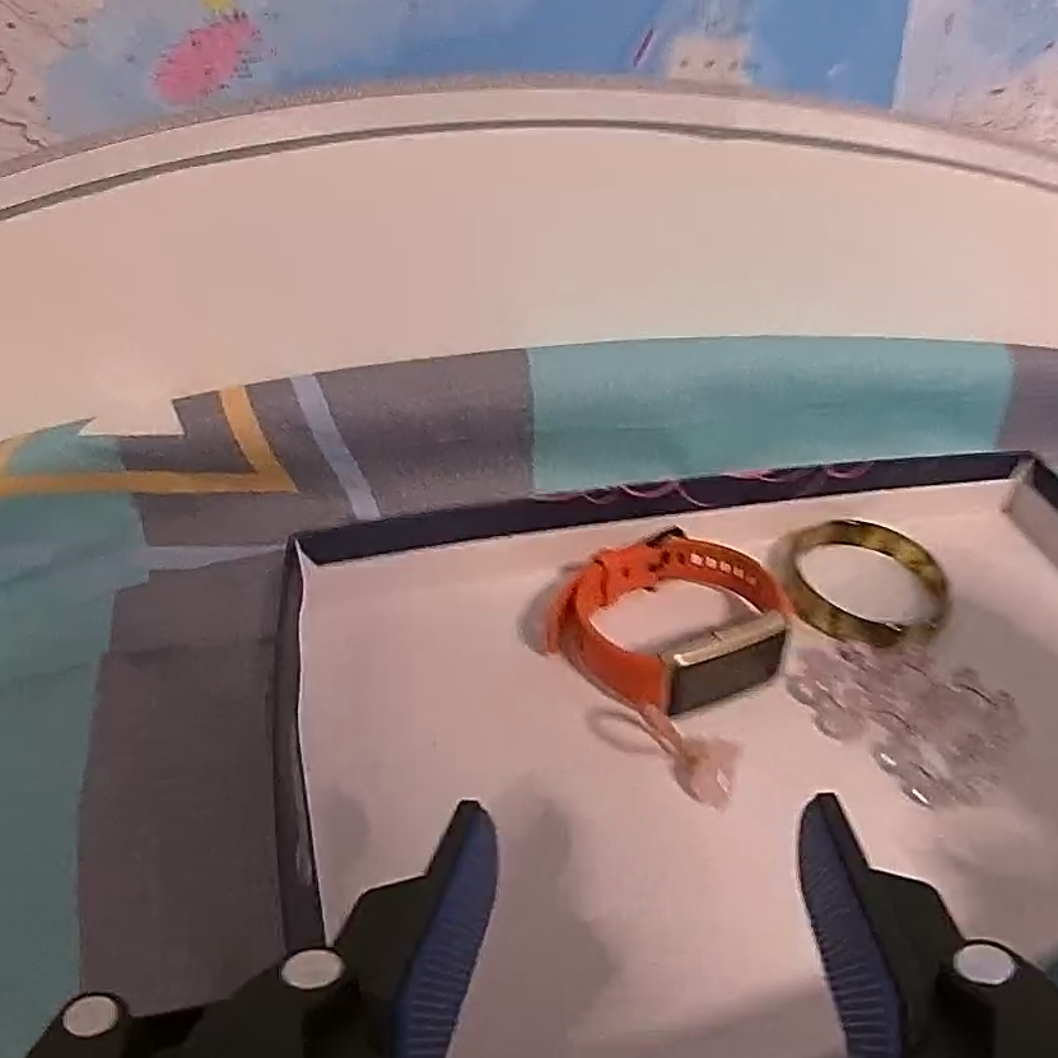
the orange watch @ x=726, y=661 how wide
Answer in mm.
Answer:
67 millimeters
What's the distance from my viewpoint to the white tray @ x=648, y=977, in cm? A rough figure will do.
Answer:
17 centimeters
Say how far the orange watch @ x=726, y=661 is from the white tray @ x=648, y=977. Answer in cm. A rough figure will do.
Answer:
9 centimeters
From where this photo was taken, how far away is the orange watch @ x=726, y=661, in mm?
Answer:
217 millimeters
